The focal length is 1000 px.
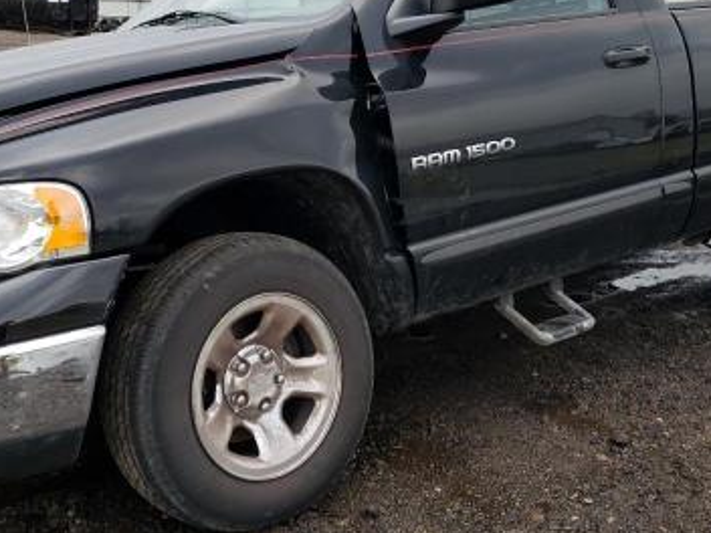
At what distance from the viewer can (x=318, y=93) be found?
2.86 metres

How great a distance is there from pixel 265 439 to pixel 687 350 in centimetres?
228

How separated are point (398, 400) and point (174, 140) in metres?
1.64

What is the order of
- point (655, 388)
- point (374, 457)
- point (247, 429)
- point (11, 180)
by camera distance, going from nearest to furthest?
point (11, 180) → point (247, 429) → point (374, 457) → point (655, 388)

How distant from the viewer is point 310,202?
2.98 meters

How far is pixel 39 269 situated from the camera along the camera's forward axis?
2359 mm

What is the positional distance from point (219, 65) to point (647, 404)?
2.08 m

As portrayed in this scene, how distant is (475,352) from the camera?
4.36 metres

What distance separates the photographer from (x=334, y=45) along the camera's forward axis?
2.91 metres

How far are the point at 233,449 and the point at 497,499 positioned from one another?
0.81m

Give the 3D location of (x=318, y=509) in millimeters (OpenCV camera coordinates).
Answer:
(-111, 709, 2982)

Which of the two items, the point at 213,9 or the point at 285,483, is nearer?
the point at 285,483

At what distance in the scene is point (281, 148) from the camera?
8.98ft

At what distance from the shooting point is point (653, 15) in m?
3.85

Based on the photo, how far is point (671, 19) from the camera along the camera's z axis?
3897 millimetres

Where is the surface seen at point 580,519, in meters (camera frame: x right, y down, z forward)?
(0.64, 0.72, 2.94)

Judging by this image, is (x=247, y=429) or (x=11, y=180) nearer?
(x=11, y=180)

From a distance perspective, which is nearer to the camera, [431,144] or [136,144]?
[136,144]

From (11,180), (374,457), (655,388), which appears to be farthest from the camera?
(655,388)

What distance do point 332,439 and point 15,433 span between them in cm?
91

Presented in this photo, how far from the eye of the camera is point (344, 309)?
286 cm

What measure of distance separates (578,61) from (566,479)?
141 cm

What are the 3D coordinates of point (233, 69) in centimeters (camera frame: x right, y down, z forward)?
(-34, -55, 276)
